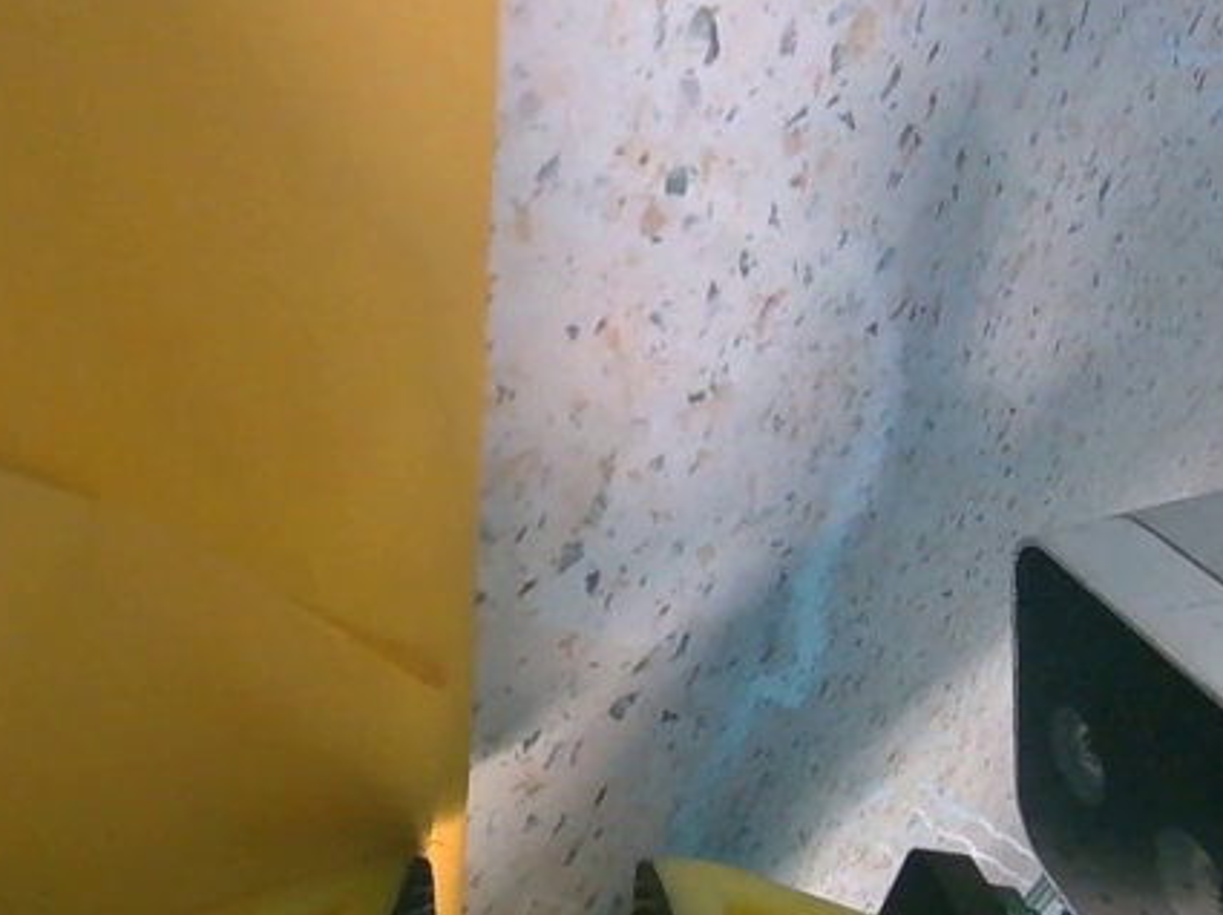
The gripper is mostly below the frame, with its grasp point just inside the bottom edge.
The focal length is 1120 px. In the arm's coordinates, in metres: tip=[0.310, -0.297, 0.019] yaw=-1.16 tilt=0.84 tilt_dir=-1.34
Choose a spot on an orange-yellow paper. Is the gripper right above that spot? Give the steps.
Orange-yellow paper: pixel (44, 148)
Going straight down, the gripper lands at: (450, 847)
Error right in the image ≈ -0.020 m
Error up in the image ≈ 0.066 m
Image right, in the arm's axes = (cos(yaw), sin(yaw)) = (cos(-1.16), sin(-1.16)) = (0.399, -0.917)
Image up, in the arm's axes = (-sin(yaw), cos(yaw)) = (0.917, 0.399)
Move = error right * image right + error up * image up = -0.020 * (0.399, -0.917) + 0.066 * (0.917, 0.399) = (0.053, 0.045) m
Target = tip + move = (0.310, -0.297) + (0.053, 0.045) = (0.363, -0.252) m
Length of the move = sqrt(0.053^2 + 0.045^2) = 0.070 m
Lined up (within 0.02 m)? 0.070 >= 0.02, so no
